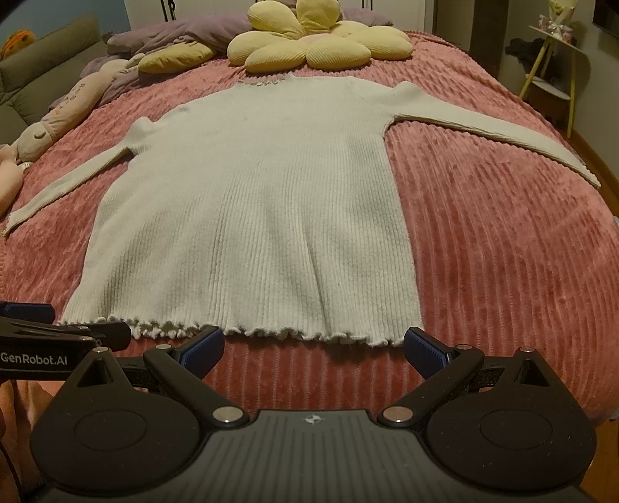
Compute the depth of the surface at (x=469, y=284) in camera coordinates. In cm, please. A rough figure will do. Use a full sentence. The estimated depth of the surface at (x=469, y=284) from the camera is 22 cm.
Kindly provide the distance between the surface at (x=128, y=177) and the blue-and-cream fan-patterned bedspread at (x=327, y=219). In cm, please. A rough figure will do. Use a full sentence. I'd need a view that shows the blue-and-cream fan-patterned bedspread, and this one doesn't.
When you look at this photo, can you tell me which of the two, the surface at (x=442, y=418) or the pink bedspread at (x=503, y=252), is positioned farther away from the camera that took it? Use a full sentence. In terms of distance to the camera, between the surface at (x=442, y=418) and the pink bedspread at (x=503, y=252) the larger belongs to the pink bedspread at (x=503, y=252).
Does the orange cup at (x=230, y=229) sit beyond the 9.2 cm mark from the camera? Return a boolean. This photo doesn't show any orange cup.
